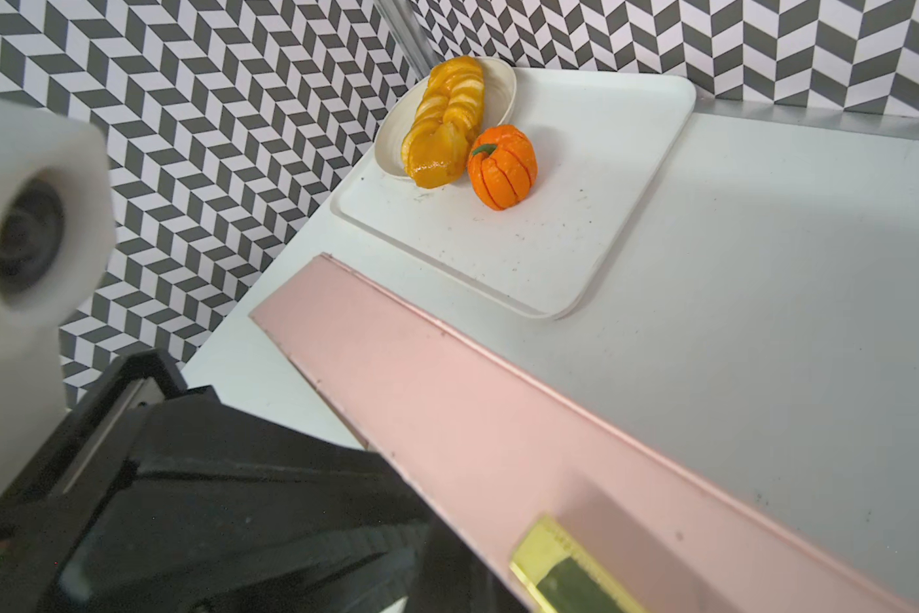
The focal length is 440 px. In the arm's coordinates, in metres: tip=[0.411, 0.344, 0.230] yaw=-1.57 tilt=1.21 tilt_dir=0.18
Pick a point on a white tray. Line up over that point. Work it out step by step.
White tray: pixel (603, 123)
Where the gripper would land: (458, 497)
Error right in the image ~ 0.077 m
Error up in the image ~ 0.339 m
Image right, in the arm's axes = (cos(yaw), sin(yaw)) = (cos(-1.57), sin(-1.57)) = (0.001, -1.000)
Image up, in the arm's axes = (-sin(yaw), cos(yaw)) = (1.000, 0.001)
Move = error right * image right + error up * image up = 0.077 * (0.001, -1.000) + 0.339 * (1.000, 0.001) = (0.339, -0.077) m
Goal = tip + move = (0.411, 0.344) + (0.339, -0.077) = (0.750, 0.267) m
Length of the move = sqrt(0.339**2 + (-0.077)**2) = 0.348 m
Lined up already (within 0.02 m)? 0.348 >= 0.02, so no
